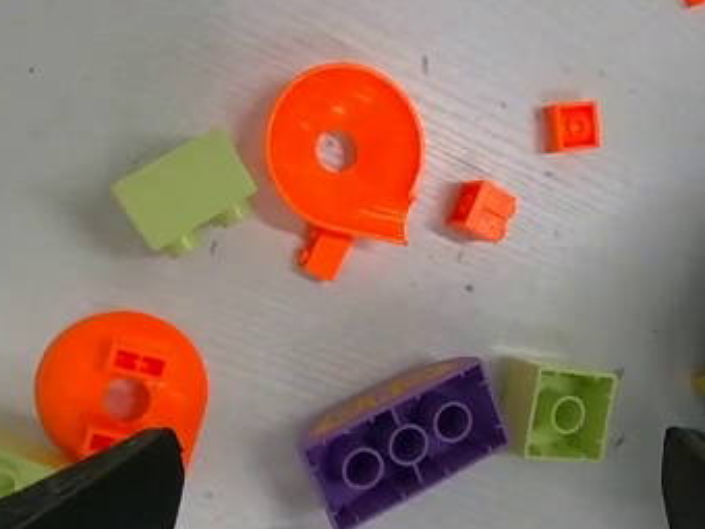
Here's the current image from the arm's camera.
The orange disc @ (121,376), left or right of the fingertips, and how much, in centimeters? Positive means right.
Answer:
-8.4
If I wanted my jaws lined up with the lime square brick @ (195,189), how far would I slide sideways, in centimeters? Use signs: + is right.
Answer:
-5.8
Still short of the small purple brick @ (426,424) after the jaws advance 4.2 centimeters straight ahead?
Answer:
Yes.
Tell me the along-axis distance from the gripper's tips to the orange disc @ (121,376). Measure in centimeters.
Answer:
5.6
